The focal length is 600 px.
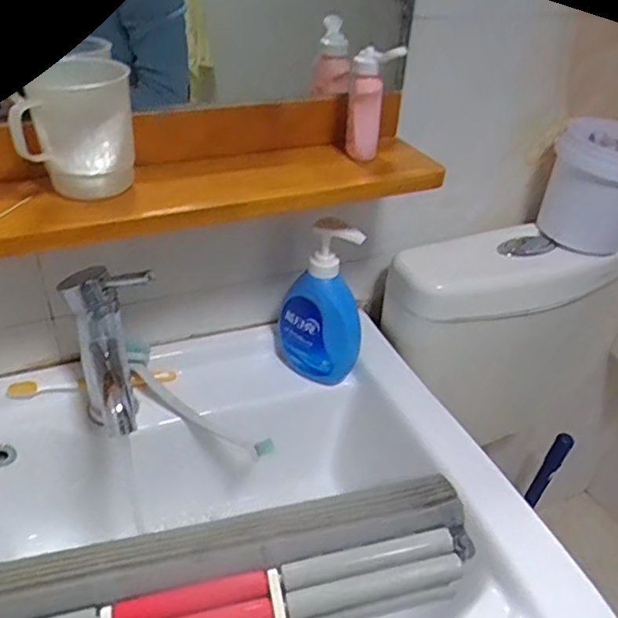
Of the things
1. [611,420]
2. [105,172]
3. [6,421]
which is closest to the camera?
[105,172]

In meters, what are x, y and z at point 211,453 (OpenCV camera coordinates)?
(-0.123, 0.182, 0.757)

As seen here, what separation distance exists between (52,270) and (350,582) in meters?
0.452

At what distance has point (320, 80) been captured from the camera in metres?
0.667

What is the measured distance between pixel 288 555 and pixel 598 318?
0.922 m

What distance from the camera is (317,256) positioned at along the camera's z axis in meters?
0.694

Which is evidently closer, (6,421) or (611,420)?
(6,421)

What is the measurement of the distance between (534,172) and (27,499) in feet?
2.518

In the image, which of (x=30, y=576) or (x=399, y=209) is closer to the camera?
(x=30, y=576)

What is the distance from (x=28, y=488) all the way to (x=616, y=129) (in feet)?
2.780

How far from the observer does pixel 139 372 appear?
2.296ft

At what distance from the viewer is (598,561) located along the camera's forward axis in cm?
144.9

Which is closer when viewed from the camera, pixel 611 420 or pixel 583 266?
pixel 583 266

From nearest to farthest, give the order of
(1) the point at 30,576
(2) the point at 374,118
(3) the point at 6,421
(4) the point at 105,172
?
(1) the point at 30,576
(4) the point at 105,172
(2) the point at 374,118
(3) the point at 6,421

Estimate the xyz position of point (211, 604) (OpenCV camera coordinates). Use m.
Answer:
(-0.065, 0.197, 0.401)

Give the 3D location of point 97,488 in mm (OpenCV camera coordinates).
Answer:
(-257, 219, 733)

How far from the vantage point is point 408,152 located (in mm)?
675

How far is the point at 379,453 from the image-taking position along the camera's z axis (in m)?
0.731

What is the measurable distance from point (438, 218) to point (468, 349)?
742 mm

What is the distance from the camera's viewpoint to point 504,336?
1.322m

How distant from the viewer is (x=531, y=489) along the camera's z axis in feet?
4.190

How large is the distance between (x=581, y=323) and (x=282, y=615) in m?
0.956

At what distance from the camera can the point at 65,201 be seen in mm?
512
